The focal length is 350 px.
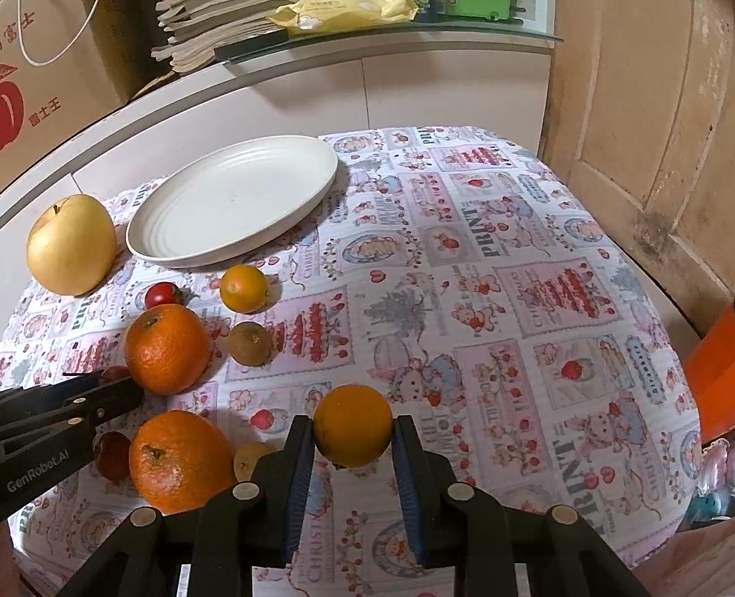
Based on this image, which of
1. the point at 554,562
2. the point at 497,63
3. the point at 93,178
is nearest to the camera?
the point at 554,562

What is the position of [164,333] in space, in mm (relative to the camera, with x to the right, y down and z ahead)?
(-103, 16, 154)

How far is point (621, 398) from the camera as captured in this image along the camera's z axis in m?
0.142

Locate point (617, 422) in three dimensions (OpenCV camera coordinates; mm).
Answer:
(129, 59, 135)

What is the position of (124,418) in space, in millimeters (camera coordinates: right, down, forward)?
(-149, 70, 165)

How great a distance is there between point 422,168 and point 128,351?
0.884ft

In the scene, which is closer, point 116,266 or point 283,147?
point 116,266

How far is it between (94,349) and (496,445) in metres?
0.269

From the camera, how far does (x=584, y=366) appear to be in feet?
0.520

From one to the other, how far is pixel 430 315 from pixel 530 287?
0.217 feet

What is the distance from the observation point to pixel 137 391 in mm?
163

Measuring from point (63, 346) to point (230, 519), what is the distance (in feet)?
0.852

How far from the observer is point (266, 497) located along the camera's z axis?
0.238ft

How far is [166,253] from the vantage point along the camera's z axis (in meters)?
0.250

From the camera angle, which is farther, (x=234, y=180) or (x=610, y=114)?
(x=610, y=114)

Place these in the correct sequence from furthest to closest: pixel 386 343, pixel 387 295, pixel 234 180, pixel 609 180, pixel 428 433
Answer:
1. pixel 609 180
2. pixel 234 180
3. pixel 387 295
4. pixel 386 343
5. pixel 428 433

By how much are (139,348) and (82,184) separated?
0.374 meters

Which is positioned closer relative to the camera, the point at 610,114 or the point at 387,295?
the point at 387,295

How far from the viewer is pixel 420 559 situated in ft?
0.199

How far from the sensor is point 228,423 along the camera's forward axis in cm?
16.1

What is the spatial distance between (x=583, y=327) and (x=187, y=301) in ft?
0.837

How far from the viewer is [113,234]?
0.814 ft

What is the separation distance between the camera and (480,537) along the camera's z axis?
5.7 cm
